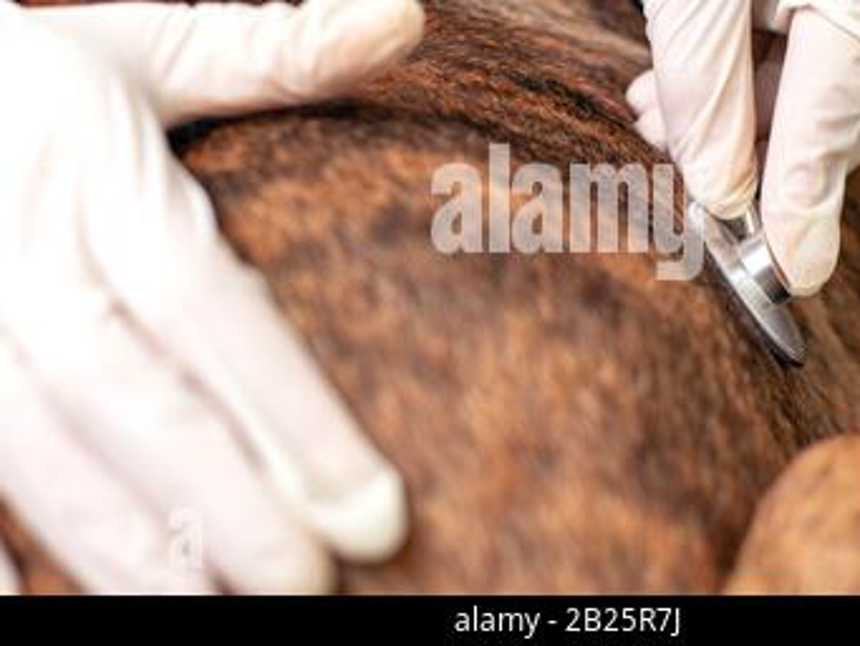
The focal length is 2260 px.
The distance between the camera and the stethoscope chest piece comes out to 0.498 m.
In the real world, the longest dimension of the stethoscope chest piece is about 0.043 m.
